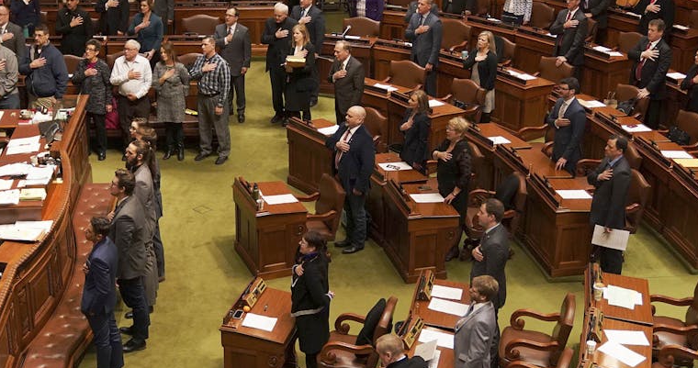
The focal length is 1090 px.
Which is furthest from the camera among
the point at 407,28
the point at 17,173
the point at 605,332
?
the point at 407,28

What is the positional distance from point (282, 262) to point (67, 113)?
300 centimetres

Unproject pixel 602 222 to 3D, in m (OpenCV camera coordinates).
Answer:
(2.28, 0.34, 9.91)

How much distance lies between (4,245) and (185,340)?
179 centimetres

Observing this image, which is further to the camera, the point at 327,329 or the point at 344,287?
the point at 344,287

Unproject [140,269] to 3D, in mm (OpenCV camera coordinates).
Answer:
(-1656, 679, 8660)

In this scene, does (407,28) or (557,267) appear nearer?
(557,267)

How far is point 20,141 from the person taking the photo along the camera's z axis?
10742 millimetres

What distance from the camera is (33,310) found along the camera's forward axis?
857 centimetres

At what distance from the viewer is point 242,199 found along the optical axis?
10746mm

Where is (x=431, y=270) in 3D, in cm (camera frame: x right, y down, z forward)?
(68, 72, 915)

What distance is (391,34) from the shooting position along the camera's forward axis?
16292 mm

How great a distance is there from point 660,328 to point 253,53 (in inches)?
385

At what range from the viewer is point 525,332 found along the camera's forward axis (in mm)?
8561

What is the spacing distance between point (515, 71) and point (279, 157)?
11.0 ft

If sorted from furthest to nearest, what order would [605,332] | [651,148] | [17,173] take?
[651,148], [17,173], [605,332]

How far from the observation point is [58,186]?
968 centimetres

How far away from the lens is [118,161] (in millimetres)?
13181

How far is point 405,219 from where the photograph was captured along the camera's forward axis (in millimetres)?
10344

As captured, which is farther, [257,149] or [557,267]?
[257,149]

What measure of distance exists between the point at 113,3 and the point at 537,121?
5.91m

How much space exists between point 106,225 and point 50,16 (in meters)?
8.80

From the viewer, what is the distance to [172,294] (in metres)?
10.2
